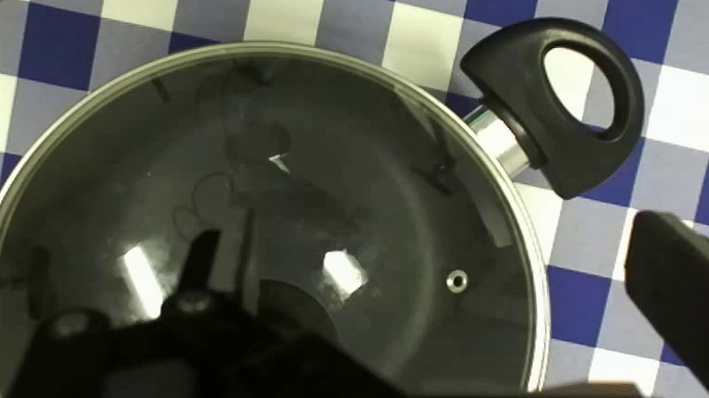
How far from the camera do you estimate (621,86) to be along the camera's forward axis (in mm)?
287

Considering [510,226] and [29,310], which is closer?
[510,226]

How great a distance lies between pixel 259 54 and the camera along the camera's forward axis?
0.279 meters

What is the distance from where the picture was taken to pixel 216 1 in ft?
1.217

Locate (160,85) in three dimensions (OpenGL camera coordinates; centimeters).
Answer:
(-8.6, 5.0, -29.1)

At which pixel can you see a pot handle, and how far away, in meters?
(611, 162), 0.297 meters

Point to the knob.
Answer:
[297, 303]

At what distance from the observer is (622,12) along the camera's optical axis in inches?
15.61

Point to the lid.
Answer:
(367, 212)

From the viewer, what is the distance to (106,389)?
9.5cm

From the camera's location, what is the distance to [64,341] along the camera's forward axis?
0.333 feet

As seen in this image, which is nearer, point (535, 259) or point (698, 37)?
point (535, 259)

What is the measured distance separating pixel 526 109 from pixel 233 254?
19.0cm

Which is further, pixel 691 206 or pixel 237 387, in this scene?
pixel 691 206

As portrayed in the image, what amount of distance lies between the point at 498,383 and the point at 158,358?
252mm

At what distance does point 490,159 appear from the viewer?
28.9cm

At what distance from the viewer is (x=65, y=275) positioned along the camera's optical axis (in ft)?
1.160

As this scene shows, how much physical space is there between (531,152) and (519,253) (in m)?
0.045

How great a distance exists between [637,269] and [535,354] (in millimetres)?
155

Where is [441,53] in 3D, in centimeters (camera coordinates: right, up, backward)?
(4.9, 8.4, -38.8)
